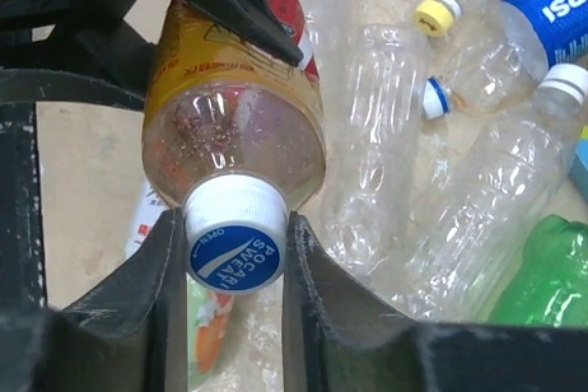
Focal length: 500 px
To measure how far the white cap at (568,78) is from the gripper, holding the tape's zero end at the gripper, which way would the tape run as seen from the camera, right or left?
Answer:
right
If the photo were a map with north at the top, would the white cap at (568,78) be north of the green bottle at (573,278)?
Answer:
yes
Would the white cap at (568,78) get closer to the centre if the camera's view shifted right?
Answer:
yes
Would the green bottle at (573,278) mostly fit inside a crop of the image's right half?
Answer:
yes
